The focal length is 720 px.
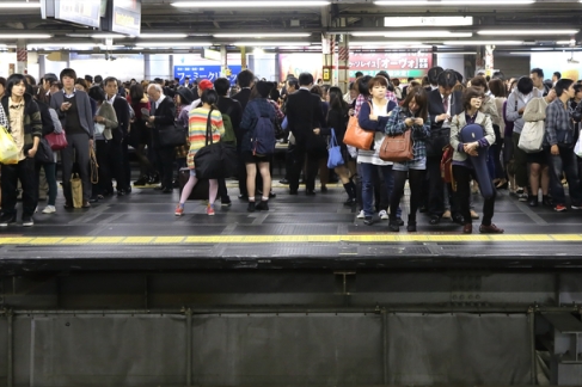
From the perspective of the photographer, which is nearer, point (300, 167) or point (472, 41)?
point (300, 167)

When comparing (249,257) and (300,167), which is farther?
(300,167)

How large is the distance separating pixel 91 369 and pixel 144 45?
1908cm

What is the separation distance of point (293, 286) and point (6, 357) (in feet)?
8.04

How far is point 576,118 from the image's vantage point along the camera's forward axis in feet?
27.6

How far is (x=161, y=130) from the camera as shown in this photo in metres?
10.3

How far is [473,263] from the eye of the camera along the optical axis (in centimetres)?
610

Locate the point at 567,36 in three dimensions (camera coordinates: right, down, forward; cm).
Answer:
(783, -445, 1998)

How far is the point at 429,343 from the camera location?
19.8 feet

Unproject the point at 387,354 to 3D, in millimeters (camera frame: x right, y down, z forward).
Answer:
(804, 1327, 6035)

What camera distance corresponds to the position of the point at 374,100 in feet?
25.0

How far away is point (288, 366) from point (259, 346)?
29cm

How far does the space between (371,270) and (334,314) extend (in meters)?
0.49

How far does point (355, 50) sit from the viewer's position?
24525 millimetres

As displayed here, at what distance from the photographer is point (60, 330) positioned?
20.3 feet

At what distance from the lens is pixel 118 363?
6.17 meters

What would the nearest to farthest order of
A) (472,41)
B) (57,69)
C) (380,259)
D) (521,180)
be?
(380,259) < (521,180) < (472,41) < (57,69)

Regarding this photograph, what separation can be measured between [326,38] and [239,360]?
12965 millimetres

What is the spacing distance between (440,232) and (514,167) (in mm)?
2807

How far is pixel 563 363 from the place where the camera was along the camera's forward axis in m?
5.68

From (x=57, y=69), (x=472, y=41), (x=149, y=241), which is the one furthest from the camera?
(x=57, y=69)

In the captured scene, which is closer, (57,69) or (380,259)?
(380,259)

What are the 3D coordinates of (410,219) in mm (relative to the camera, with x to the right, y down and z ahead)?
(1276, 272, 7688)
